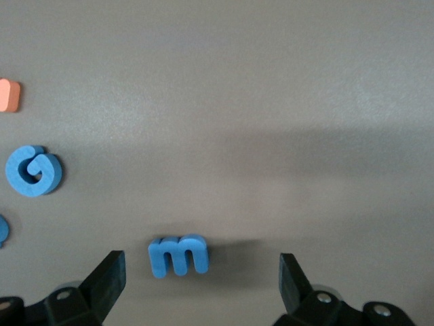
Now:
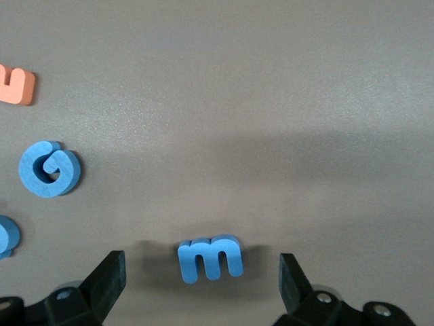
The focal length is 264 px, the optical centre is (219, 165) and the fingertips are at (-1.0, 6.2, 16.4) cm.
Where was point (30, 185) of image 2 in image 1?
[15, 185]
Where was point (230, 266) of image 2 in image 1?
[196, 264]
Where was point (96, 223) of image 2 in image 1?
[76, 220]
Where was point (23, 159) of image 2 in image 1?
[9, 161]
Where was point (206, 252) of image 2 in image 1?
[174, 250]
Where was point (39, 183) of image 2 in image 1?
[24, 184]
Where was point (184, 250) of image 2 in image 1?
[154, 248]
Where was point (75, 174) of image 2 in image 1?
[56, 176]
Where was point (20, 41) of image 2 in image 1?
[6, 52]
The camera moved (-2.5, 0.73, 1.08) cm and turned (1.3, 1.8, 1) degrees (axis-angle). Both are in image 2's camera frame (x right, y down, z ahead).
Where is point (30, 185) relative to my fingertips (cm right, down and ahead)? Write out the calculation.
Same point in image 1: (15, 185)
Lens distortion: small
With the camera's turn undone = (15, 185) rotated by (-1.3, -1.8, -1) degrees = (1, 195)
Parallax in x = 1 - 30 = -29 px
Pixels from centre = 1 - 219 = -218 px
Depth = (focal length · move right - pixels from centre · move ahead) / parallax = (264 · (-2.5) - (-218) · 1.08) / (-29) = (-660 - (-235.44)) / (-29) = -424.56 / (-29) = 14.6 cm
Right of the camera ≈ -10.6 cm
Down from the camera ≈ 1.1 cm
From the fingertips = (right, down, depth) - fingertips = (-10.6, 1.1, 14.6) - (-1.0, 6.2, 16.4) = (-9.6, -5.1, -1.8) cm
Between the fingers? no
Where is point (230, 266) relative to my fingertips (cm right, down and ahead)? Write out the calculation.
Same point in image 1: (196, 264)
Lens distortion: small
With the camera's turn undone = (196, 264) rotated by (-1.3, -1.8, -1) degrees = (189, 272)
Parallax in x = 189 - 230 = -41 px
Pixels from centre = 189 - 219 = -30 px
Depth = (focal length · move right - pixels from centre · move ahead) / parallax = (264 · (-2.5) - (-30) · 1.08) / (-41) = (-660 - (-32.4)) / (-41) = -627.6 / (-41) = 15.3 cm
Right of the camera = (x - centre x) · depth / focal length = (230 - 219) · 15.3 / 264 = 0.6 cm
Down from the camera = (y - centre y) · depth / focal length = (266 - 165) · 15.3 / 264 = 5.9 cm
From the fingertips = (right, down, depth) - fingertips = (0.6, 5.9, 15.3) - (-1.0, 6.2, 16.4) = (1.6, -0.3, -1.1) cm
Between the fingers? yes
